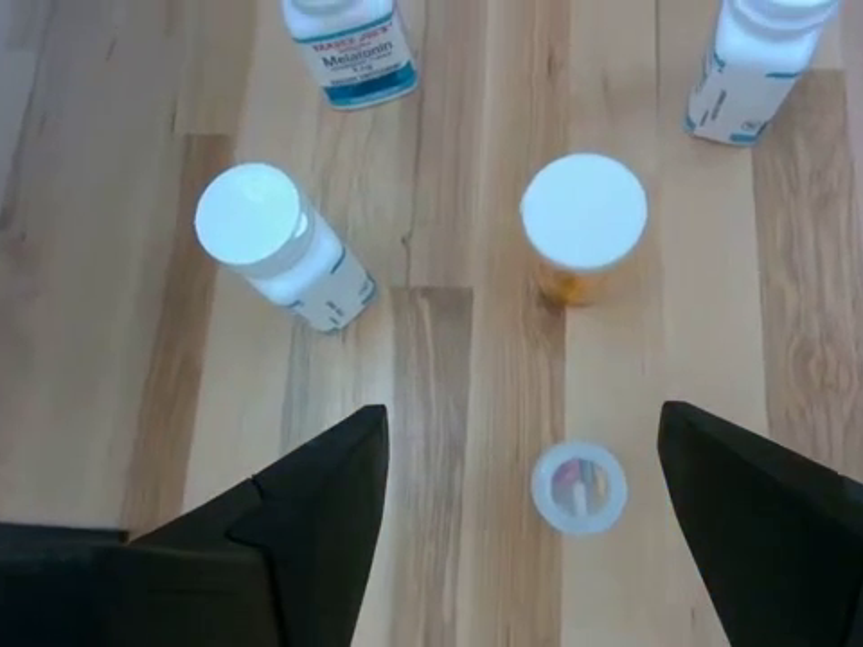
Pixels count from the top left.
- To keep a tool well away from the white bottle at [266, 234], on which side of the white cap at [585, 198] should it wait, left or right in the image?
- right
- Suppose the white bottle at [266, 234] gets nudged to the left in the picture; would it end up more centred?
- no
- In a Cartesian frame with y pointing up over the image, would subtracting the y of the white bottle at [266, 234] from the y of the white-capped bottle at [349, 36] give a negative or positive number?
- positive
- For a loop over y counting down from height-1 in top-left-origin pixel coordinates, which is reached first, the white bottle at [266, 234] or the white-capped bottle at [349, 36]?
- the white bottle
- Would a hand coming straight in from the left edge of the frame pass the white cap at [585, 198]'s horizontal position before reaching the white-capped bottle at [349, 36]'s?
- no
